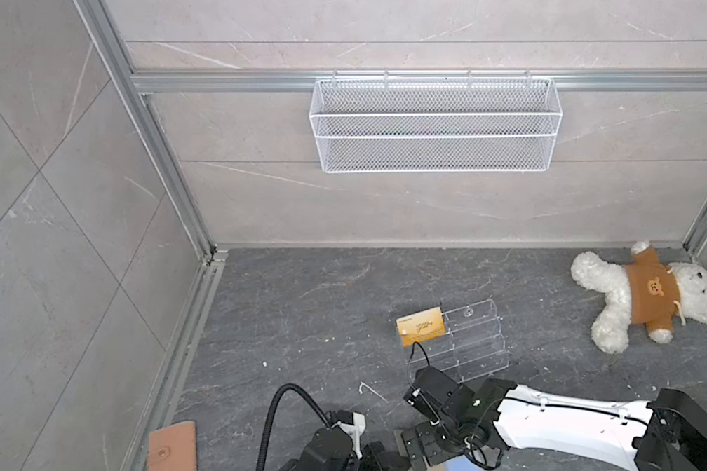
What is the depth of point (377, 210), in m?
1.20
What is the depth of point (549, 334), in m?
1.08
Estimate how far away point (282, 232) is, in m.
1.25
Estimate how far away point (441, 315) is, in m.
0.98
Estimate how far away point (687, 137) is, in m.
1.05
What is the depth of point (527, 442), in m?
0.61
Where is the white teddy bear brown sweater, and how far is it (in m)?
(653, 296), 1.045 m
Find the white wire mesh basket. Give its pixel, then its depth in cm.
(349, 133), 90.0 cm
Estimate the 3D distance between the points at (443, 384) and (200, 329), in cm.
64.3
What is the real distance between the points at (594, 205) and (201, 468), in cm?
97.8
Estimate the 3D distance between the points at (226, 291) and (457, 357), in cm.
55.0
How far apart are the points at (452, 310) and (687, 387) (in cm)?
48.2
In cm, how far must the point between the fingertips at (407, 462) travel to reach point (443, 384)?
22.8
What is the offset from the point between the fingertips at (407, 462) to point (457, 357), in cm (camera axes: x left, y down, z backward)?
-9.2, -15.7, -14.3
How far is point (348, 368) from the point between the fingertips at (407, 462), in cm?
24.7
